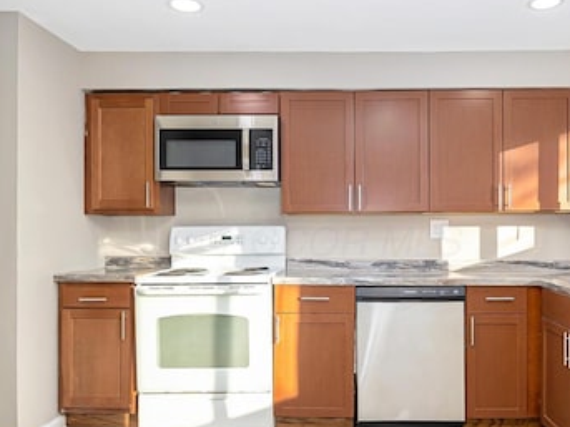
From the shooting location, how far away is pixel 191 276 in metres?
3.48

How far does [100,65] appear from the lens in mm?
3863

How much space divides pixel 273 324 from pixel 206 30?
165cm

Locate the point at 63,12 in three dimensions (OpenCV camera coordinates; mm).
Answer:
(-1089, -1001, 3208)

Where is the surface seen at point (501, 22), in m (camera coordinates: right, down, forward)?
(1.13, -1.00, 3.07)

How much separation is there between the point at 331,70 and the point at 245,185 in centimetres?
90

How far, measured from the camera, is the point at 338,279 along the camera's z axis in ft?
11.0

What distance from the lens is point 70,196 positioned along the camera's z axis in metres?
3.73

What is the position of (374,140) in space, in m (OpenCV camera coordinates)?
(0.55, -0.45, 3.65)

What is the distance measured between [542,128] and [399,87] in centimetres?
90

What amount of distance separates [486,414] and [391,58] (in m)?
2.16

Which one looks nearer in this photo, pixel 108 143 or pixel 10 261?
pixel 10 261

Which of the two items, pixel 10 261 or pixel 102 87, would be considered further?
pixel 102 87

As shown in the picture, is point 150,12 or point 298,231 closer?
point 150,12

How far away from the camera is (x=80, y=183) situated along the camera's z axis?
3.85 metres

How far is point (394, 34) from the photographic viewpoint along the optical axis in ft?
10.8

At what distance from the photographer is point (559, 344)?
2.89 m

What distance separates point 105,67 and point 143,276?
1335 millimetres

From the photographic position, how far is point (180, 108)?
150 inches

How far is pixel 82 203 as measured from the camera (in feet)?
12.7

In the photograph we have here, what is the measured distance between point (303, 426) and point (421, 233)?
1.42 meters
